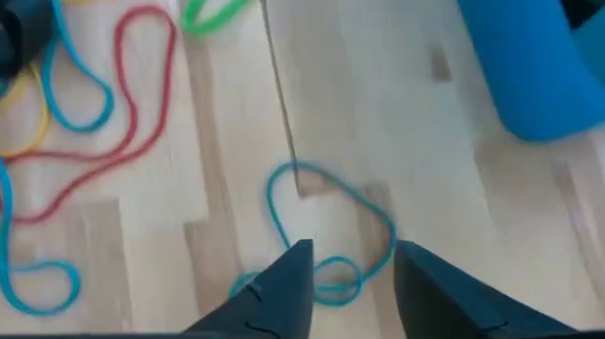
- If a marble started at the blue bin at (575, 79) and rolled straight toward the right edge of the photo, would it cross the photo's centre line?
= no
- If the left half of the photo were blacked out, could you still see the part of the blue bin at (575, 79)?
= yes
